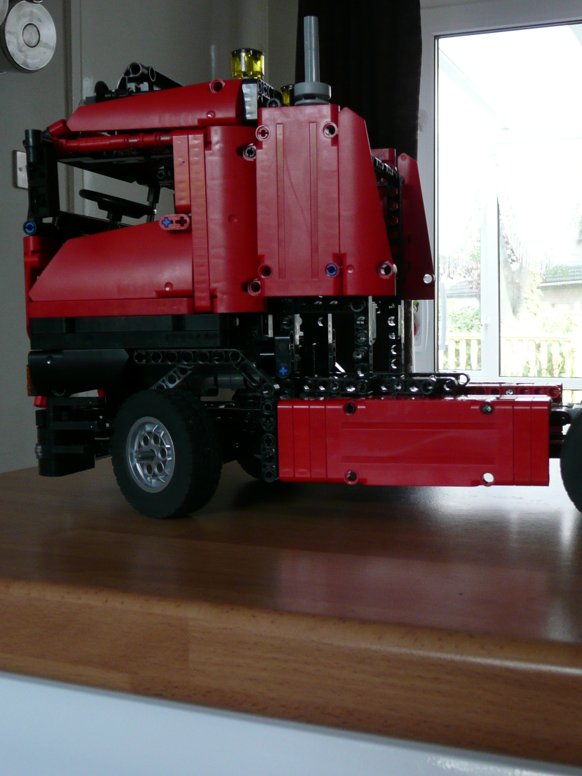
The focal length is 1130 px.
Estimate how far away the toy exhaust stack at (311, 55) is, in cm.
55.6
